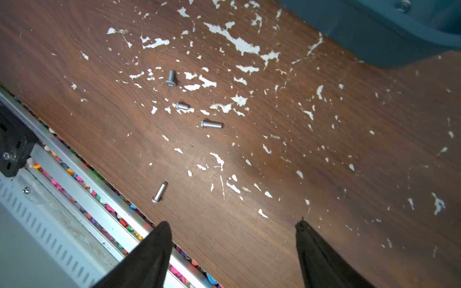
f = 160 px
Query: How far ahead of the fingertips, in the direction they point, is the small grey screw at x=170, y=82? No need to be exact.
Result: That'd be 12 cm.
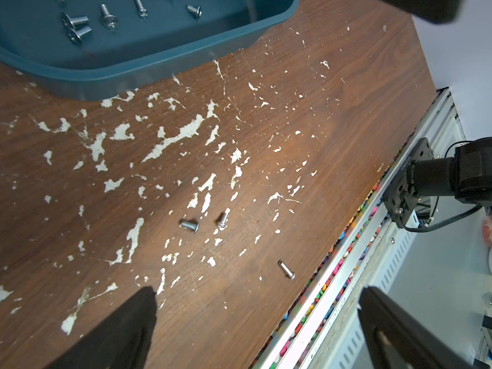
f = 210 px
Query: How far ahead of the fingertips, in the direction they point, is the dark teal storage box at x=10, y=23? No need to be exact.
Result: That'd be 11 cm.
